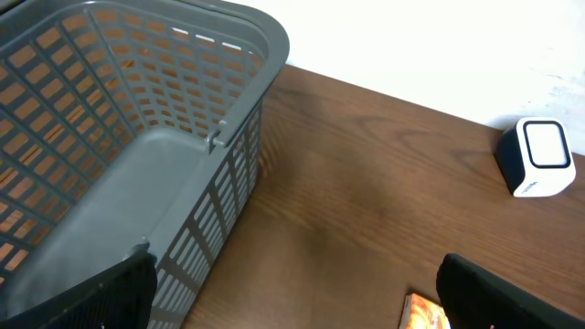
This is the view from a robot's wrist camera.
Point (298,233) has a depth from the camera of forty-eight centimetres.
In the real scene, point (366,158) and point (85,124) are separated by forty-six centimetres, point to point.
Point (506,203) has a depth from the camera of fifty-two centimetres.
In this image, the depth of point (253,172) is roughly forty-three centimetres.
